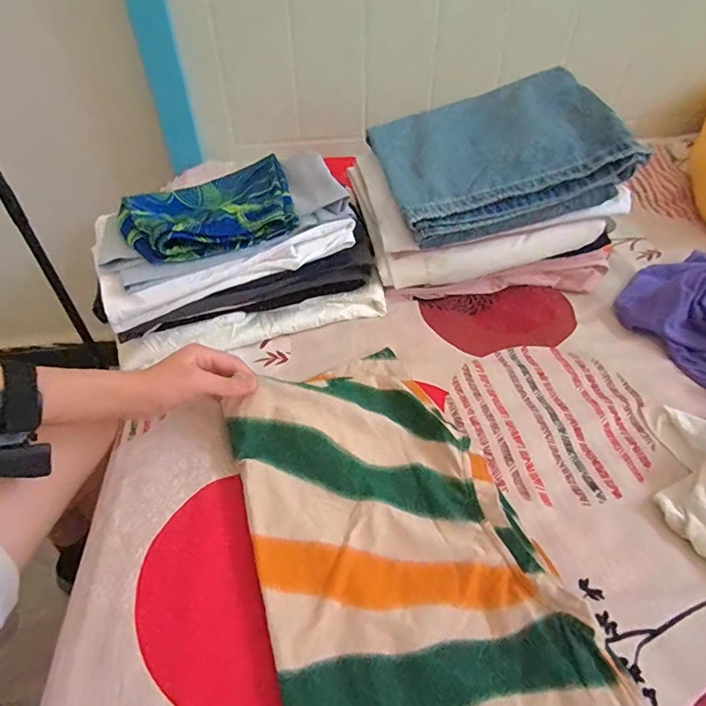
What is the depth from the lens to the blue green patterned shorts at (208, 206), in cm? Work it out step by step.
Opposite edges: (124, 239), (290, 191)
Physical span across the line of sight ≈ 22.8 cm
Span in pixels = √((290 − 124)² + (239 − 191)²) = 173 px
Focal length ≈ 460 px
Distance from the camera = focal length × physical span ÷ span in pixels = 460 × 22.8 ÷ 173 = 60.6 cm
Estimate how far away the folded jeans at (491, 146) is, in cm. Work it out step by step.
Opposite edges: (393, 199), (625, 124)
Physical span across the line of sight ≈ 33.9 cm
Span in pixels = √((625 − 393)² + (199 − 124)²) = 244 px
Distance from the camera = focal length × physical span ÷ span in pixels = 460 × 33.9 ÷ 244 = 63.9 cm
